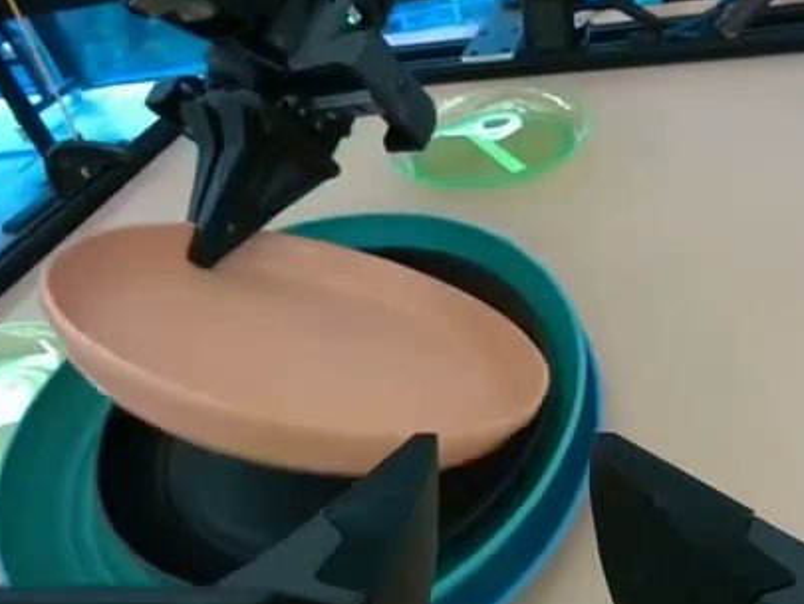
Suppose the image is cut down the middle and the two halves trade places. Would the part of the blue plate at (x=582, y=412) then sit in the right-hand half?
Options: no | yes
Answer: no
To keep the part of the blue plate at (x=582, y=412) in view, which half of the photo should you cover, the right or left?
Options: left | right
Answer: left
